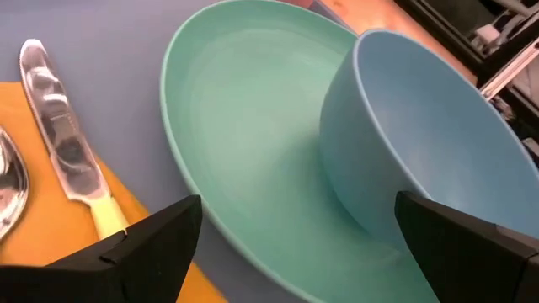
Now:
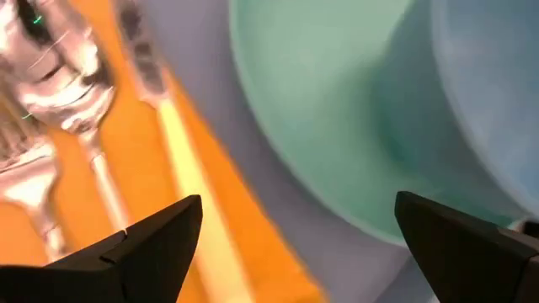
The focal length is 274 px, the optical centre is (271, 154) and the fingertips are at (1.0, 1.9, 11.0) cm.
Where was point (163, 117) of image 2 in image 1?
[96, 212]
